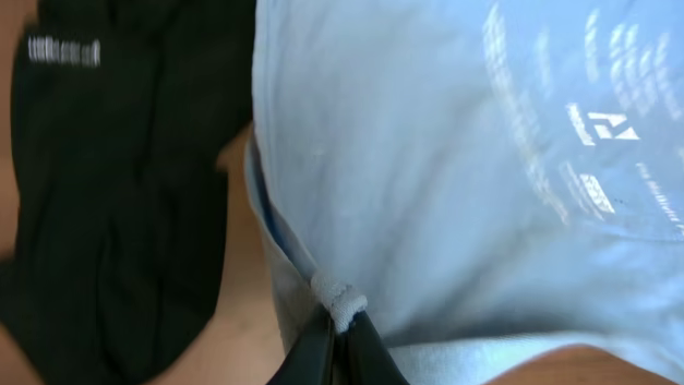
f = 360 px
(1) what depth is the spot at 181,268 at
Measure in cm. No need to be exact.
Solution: Around 39 cm.
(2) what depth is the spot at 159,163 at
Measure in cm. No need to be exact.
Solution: 37 cm from the camera.
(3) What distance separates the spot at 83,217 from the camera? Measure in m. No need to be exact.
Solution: The depth is 0.36 m.
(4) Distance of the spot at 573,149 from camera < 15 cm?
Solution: no
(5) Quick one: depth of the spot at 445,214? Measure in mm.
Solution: The camera is 331 mm from the spot at 445,214.
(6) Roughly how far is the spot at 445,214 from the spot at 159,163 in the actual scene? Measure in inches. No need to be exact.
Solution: 12 in or so.
